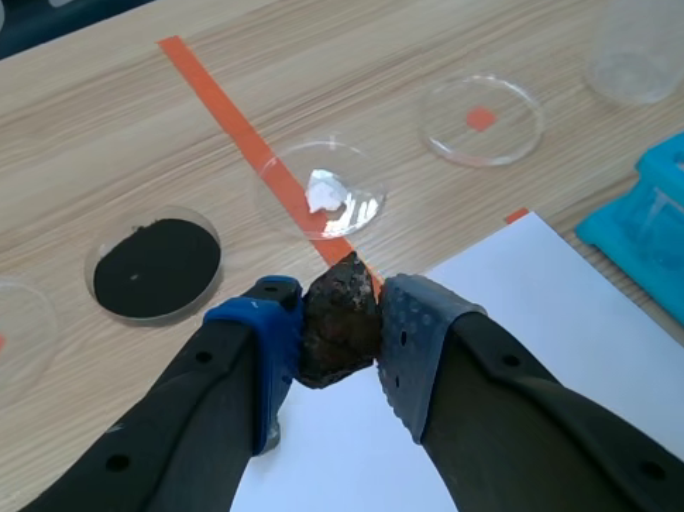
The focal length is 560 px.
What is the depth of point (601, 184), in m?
0.371
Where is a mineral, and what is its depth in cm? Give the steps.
Location: (339, 342)
Edges: (303, 318), (381, 325)
Apparent span = sqrt((381 - 303)**2 + (325 - 318)**2) = 78 px
True span ~ 1.9 cm
Depth = focal length * true span / apparent span = 560 * 1.9 / 78 = 13.6 cm
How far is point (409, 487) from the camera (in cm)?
27.5
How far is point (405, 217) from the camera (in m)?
0.365
